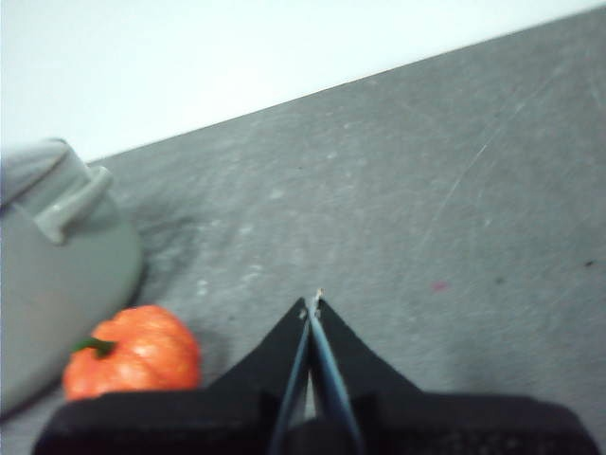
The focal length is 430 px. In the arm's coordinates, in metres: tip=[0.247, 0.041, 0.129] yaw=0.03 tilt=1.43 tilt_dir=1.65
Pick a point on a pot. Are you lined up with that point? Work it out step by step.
Pot: at (58, 285)
Spot straight below the gripper: below the image
Offset right in the image ≈ -0.207 m
Offset up in the image ≈ 0.146 m
Image right, in the arm's axes = (cos(yaw), sin(yaw)) = (cos(0.03), sin(0.03)) = (1.000, 0.030)
Image up, in the arm's axes = (-sin(yaw), cos(yaw)) = (-0.030, 1.000)
Move = offset right * image right + offset up * image up = -0.207 * (1.000, 0.030) + 0.146 * (-0.030, 1.000) = (-0.211, 0.140) m
Goal = tip + move = (0.247, 0.041) + (-0.211, 0.140) = (0.036, 0.181) m
Distance to move = sqrt((-0.211)^2 + 0.140^2) = 0.253 m
Lined up (within 0.02 m)? 0.253 >= 0.02, so no
